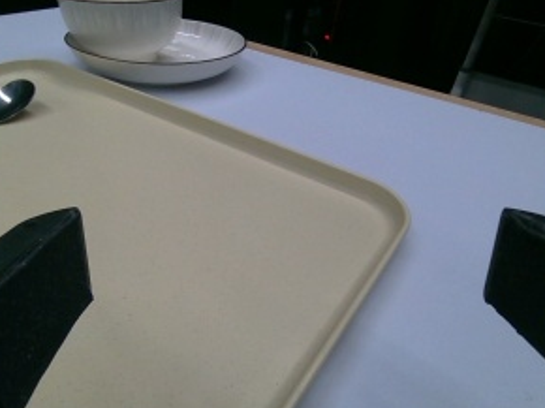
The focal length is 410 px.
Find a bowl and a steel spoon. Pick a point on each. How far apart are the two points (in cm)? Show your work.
Bowl: pixel (121, 15), depth ≈ 34.4 cm
Steel spoon: pixel (4, 104), depth ≈ 29.5 cm
Difference across the image ≈ 11.1 cm
Depth difference = 34.4 - 29.5 = 4.9 cm
Straight-line distance = √(difference across the image² + depth difference²) = √(11.1² + 4.9²) = 12.1 cm
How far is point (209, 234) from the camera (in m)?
0.215
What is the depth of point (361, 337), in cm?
17.3
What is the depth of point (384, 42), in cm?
174.5
